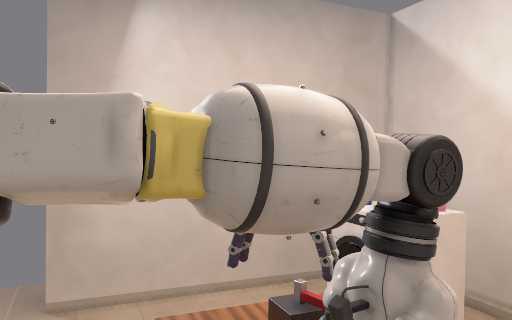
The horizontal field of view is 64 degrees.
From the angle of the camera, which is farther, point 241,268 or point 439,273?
point 241,268

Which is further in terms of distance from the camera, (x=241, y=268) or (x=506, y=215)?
(x=241, y=268)

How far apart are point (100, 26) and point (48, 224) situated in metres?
1.522

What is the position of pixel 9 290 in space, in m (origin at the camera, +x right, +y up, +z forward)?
(-2.092, -1.108, 3.447)

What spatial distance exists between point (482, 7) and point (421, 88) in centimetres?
82.7

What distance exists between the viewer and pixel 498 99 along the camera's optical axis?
3.105m

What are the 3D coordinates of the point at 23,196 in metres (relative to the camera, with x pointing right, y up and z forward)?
(-0.177, -0.028, 0.310)

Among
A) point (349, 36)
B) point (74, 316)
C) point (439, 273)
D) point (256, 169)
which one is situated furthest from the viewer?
point (349, 36)

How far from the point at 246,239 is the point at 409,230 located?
2.041 ft

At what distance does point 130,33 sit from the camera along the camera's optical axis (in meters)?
3.159

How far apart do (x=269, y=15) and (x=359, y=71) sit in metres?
1.081

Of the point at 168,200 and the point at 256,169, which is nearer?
the point at 256,169

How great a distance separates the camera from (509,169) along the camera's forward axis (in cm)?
302.2

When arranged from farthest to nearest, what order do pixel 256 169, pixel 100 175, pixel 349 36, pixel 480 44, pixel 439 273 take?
1. pixel 349 36
2. pixel 480 44
3. pixel 439 273
4. pixel 256 169
5. pixel 100 175

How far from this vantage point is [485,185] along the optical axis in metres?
3.199

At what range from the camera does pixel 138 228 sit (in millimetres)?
3223

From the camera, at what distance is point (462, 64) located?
339.7 cm

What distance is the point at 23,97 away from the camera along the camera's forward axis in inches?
12.07

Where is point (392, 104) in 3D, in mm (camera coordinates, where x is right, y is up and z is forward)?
(1395, 567, 4149)

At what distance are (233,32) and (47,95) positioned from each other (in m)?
3.358

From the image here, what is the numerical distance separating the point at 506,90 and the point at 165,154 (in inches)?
133.66

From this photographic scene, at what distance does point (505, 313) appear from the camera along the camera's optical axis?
2.971m

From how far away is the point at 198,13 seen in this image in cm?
337.2
